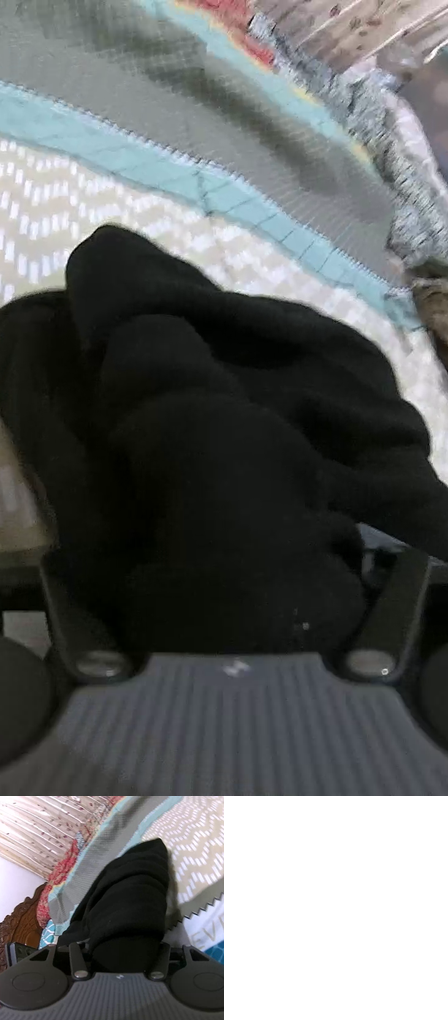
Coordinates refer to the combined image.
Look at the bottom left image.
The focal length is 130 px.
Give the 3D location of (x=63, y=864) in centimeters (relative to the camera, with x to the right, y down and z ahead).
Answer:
(-47.0, -41.7, 113.1)

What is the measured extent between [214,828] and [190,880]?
0.278 ft

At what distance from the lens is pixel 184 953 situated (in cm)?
7.3

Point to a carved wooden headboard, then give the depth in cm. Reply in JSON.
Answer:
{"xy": [20, 920], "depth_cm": 95.8}

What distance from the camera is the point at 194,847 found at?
0.132 m

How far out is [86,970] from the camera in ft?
0.205

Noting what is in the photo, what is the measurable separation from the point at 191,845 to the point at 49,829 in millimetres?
1418

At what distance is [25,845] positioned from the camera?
112.3 cm

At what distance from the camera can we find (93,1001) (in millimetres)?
42

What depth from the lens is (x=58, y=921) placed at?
893 mm

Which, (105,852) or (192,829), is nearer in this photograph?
(192,829)

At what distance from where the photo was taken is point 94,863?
63.3 centimetres

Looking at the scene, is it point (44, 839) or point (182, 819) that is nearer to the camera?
point (182, 819)

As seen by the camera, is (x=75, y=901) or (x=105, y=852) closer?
(x=105, y=852)

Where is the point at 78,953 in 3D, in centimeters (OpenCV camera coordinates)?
(-2.2, 3.0, 7.8)

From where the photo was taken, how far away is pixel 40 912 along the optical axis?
3.298 feet

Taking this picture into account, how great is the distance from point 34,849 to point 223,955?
1662 mm

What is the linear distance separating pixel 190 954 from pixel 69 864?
1.154m
